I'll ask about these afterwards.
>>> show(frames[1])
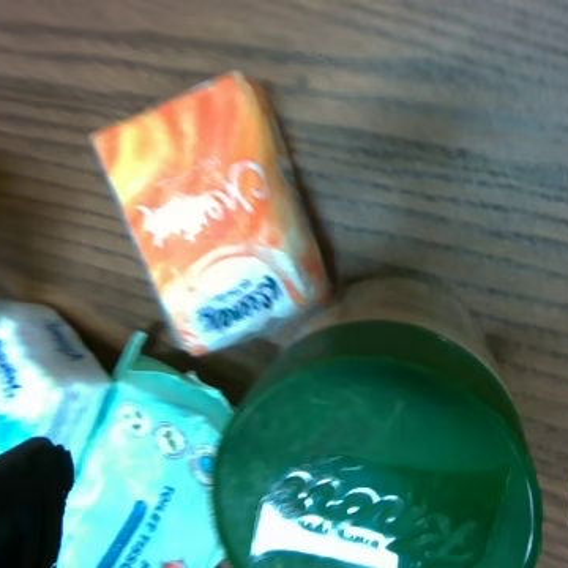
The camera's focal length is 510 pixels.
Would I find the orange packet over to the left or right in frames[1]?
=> left
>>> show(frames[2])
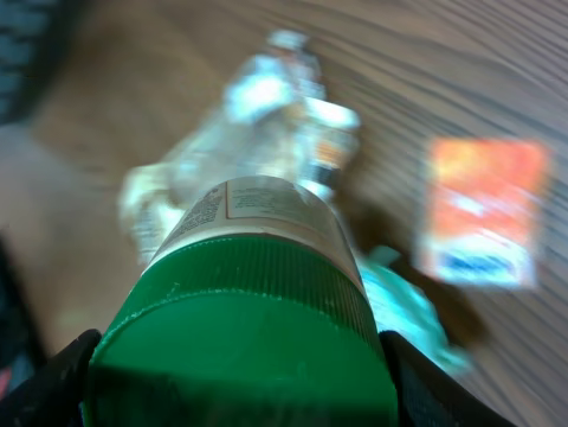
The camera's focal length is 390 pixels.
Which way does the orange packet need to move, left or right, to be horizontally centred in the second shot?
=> left
